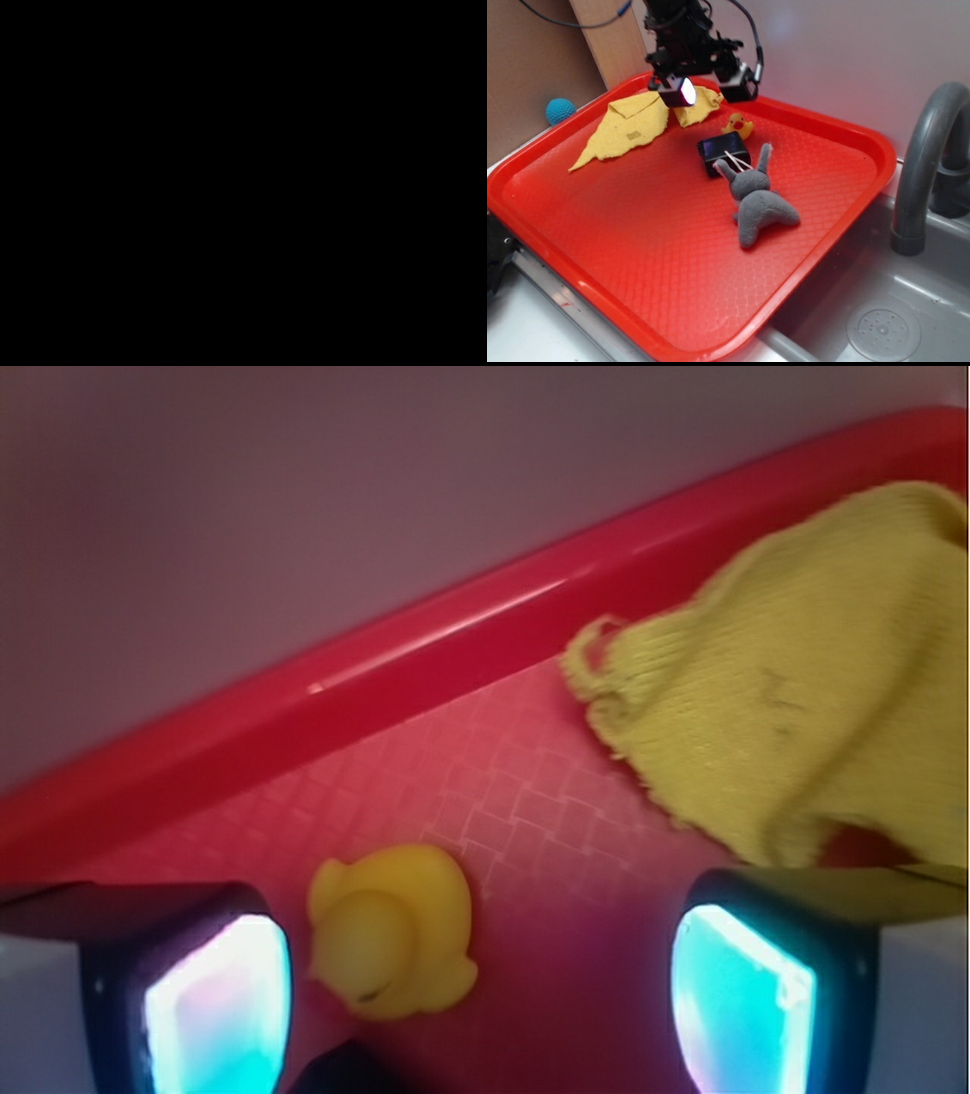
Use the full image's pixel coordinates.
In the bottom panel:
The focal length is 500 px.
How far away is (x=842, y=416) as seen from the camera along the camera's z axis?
0.114m

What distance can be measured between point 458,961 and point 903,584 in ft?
0.437

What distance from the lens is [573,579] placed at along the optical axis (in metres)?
0.116

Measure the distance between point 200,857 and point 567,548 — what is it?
12.0cm

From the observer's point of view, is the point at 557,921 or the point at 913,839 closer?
the point at 913,839

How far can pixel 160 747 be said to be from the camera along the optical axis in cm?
12.3

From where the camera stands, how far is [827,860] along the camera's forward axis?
3.95 inches

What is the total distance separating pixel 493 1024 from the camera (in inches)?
4.16

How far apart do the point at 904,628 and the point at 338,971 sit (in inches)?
5.61

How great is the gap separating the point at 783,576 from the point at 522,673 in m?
0.065

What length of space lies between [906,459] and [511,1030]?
0.169 metres

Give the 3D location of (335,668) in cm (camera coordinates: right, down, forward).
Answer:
(-3.0, -1.6, 11.9)

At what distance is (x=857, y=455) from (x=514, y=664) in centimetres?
10.1

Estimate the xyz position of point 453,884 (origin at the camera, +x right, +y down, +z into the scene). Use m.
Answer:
(-0.001, 0.031, 0.105)

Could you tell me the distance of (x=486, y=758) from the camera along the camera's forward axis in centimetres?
12.1

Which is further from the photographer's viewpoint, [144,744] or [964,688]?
[144,744]

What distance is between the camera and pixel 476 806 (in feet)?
0.387

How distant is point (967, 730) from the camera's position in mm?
87

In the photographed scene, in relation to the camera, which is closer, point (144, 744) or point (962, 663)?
point (962, 663)

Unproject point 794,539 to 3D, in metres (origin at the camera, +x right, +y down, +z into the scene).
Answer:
(0.080, -0.047, 0.114)

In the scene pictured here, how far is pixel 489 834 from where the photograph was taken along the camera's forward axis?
11.6 centimetres
